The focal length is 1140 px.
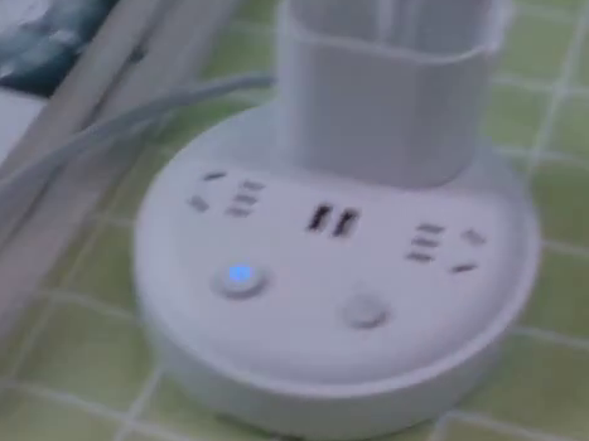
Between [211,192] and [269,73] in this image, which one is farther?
[269,73]

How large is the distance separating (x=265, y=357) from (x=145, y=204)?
7.8 cm

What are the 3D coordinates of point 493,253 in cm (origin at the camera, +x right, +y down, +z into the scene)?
(6.6, 1.1, 39.1)

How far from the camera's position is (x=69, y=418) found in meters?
0.375

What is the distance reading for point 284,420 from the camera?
369 millimetres

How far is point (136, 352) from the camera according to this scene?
0.396 metres

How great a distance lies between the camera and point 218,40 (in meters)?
0.502

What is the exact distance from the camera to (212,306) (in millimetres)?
372

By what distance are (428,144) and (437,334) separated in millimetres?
67

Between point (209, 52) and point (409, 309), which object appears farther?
point (209, 52)

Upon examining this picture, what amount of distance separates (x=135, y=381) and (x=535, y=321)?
14.3 centimetres

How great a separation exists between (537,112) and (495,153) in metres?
0.067

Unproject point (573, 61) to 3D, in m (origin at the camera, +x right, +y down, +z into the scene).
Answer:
(0.117, -0.067, 0.507)

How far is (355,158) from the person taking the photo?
40.4cm

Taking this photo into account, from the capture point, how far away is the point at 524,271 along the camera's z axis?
389mm

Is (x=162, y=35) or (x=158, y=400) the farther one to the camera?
(x=162, y=35)

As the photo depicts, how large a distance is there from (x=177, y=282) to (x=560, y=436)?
136mm

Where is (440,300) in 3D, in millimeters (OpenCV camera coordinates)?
(47, 26, 377)

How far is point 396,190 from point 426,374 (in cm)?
7.4

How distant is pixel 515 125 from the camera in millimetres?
480

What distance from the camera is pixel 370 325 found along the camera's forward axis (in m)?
0.369
